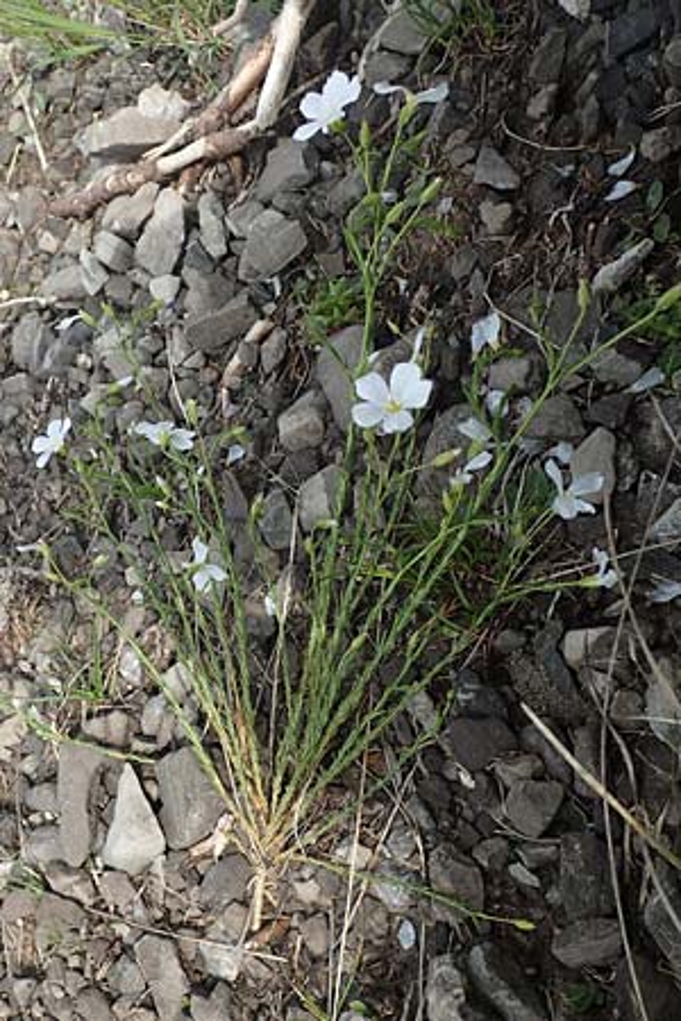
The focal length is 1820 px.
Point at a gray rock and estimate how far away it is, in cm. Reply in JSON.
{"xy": [76, 799], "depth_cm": 67.8}
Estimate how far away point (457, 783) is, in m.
0.624
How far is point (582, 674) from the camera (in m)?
0.606
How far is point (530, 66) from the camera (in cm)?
68.4
